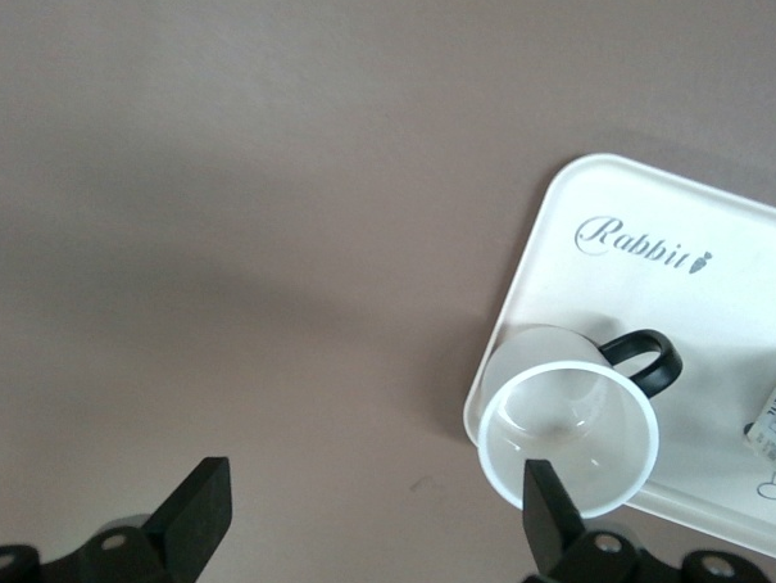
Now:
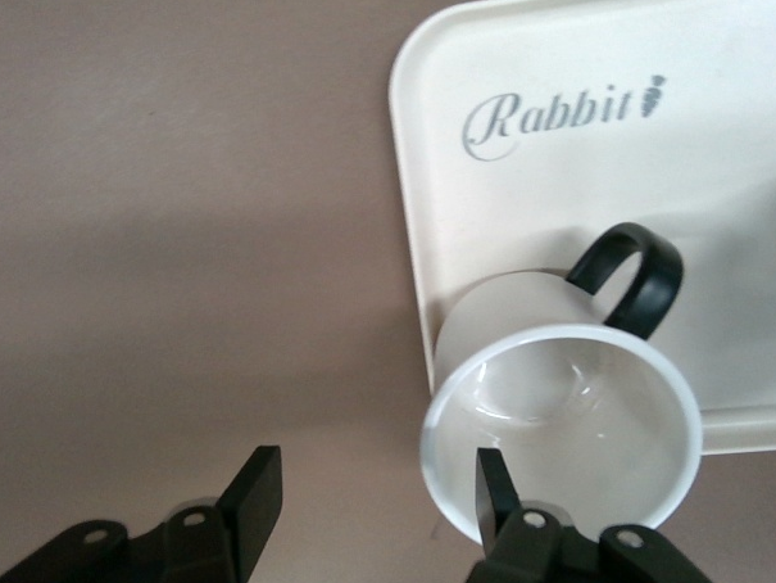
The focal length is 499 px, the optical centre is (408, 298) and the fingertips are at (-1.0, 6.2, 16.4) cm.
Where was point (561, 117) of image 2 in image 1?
[641, 248]
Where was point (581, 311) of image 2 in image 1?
[610, 367]
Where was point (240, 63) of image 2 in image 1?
[462, 116]
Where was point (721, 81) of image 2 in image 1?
[742, 274]
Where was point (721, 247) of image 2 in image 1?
[698, 374]
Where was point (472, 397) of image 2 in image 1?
[498, 399]
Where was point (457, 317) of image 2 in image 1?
[520, 341]
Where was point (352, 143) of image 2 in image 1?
[506, 200]
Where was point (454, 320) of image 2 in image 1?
[517, 342]
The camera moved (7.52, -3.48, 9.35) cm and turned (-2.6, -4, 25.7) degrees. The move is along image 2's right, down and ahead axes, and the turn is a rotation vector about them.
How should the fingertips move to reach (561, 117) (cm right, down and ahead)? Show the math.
Match in image 1: (641, 248)
Lens distortion: small
Corrected for the turn = (641, 248) rotated by (2.6, 4, -25.7) degrees = (634, 115)
Shift in x = 634 − 561 = 73 px
Pixels from centre = 634 − 408 = 226 px
Depth = (focal length × move right − pixels from centre × move ahead) / shift = (499 × 7.52 − 226 × 9.35) / 73 = (3752.48 − 2113.1) / 73 = 1639.38 / 73 = 22.5 cm
Right of the camera = (x − centre x) × depth / focal length = (561 − 408) × 22.5 / 499 = 6.9 cm
Down from the camera = (y − centre y) × depth / focal length = (117 − 298) × 22.5 / 499 = -8.2 cm
From the fingertips = (right, down, depth) − fingertips = (6.9, -8.2, 22.5) − (-1.0, 6.2, 16.4) = (7.9, -14.4, 6.1) cm
Between the fingers? no
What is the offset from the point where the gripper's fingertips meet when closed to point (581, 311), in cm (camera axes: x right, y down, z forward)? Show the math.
Match in image 1: (610, 367)
Lens distortion: small
Corrected for the turn = (610, 367) rotated by (2.6, 4, -25.7) degrees = (656, 242)
Shift in x = 656 − 581 = 75 px
Pixels from centre = 656 − 408 = 248 px
Depth = (focal length × move right − pixels from centre × move ahead) / shift = (499 × 7.52 − 248 × 9.35) / 75 = (3752.48 − 2318.8) / 75 = 1433.68 / 75 = 19.1 cm
Right of the camera = (x − centre x) × depth / focal length = (581 − 408) × 19.1 / 499 = 6.6 cm
Down from the camera = (y − centre y) × depth / focal length = (311 − 298) × 19.1 / 499 = 0.5 cm
From the fingertips = (right, down, depth) − fingertips = (6.6, 0.5, 19.1) − (-1.0, 6.2, 16.4) = (7.6, -5.7, 2.7) cm
Between the fingers? no
